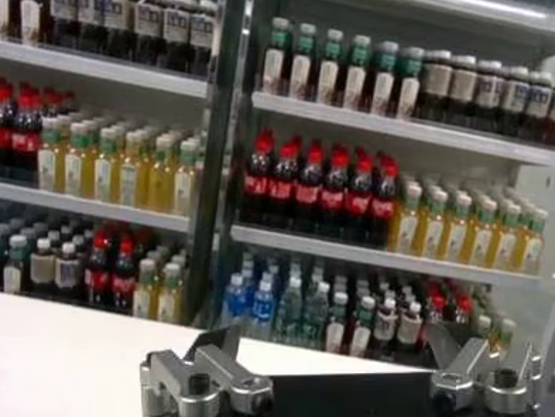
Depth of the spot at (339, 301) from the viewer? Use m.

Looks like 1.30 m.

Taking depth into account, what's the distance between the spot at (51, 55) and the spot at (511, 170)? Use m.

My estimate is 1.44 m.

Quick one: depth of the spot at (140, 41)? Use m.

1.25 m, roughly.

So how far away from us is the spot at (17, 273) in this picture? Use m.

Close to 1.36 m.

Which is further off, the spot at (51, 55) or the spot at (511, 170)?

The spot at (511, 170) is farther.

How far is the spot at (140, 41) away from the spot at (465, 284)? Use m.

Looks like 1.18 m.

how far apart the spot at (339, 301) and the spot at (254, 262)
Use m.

My estimate is 0.32 m.

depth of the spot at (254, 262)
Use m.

Maybe 1.48 m.

